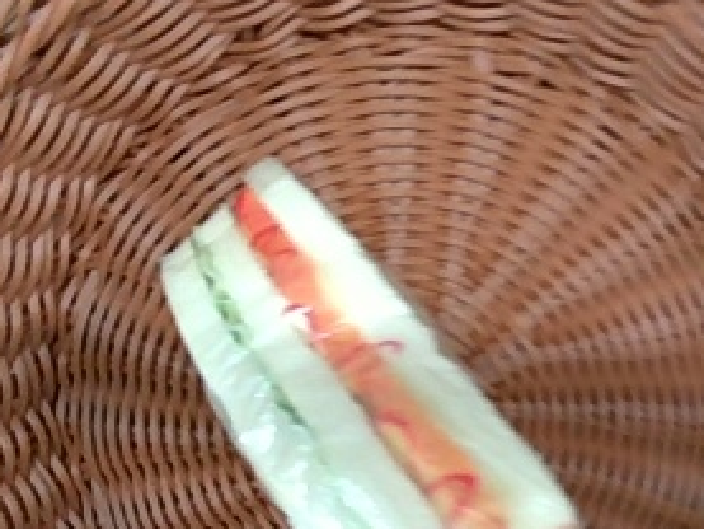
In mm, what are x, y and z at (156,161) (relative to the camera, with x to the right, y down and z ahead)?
(-56, -29, 305)

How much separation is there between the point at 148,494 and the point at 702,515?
17.1 centimetres

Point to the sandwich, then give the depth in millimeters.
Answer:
(369,423), 212 millimeters

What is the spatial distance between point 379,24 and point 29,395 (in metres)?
0.151

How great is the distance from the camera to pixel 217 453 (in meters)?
0.300

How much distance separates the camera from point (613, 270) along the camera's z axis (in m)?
0.289

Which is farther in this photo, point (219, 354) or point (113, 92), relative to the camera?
point (113, 92)

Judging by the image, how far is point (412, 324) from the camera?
230 millimetres

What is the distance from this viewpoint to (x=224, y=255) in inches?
10.68

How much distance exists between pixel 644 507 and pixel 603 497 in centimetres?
1.3

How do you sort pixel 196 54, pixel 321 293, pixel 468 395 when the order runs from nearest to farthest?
1. pixel 468 395
2. pixel 321 293
3. pixel 196 54

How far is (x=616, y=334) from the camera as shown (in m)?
0.289

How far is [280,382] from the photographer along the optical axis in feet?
0.763

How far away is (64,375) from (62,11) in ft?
0.359

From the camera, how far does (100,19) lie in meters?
0.269

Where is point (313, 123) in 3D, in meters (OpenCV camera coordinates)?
(-0.010, -0.040, 0.302)

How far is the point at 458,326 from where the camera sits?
0.971 feet

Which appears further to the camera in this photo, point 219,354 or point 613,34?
point 613,34
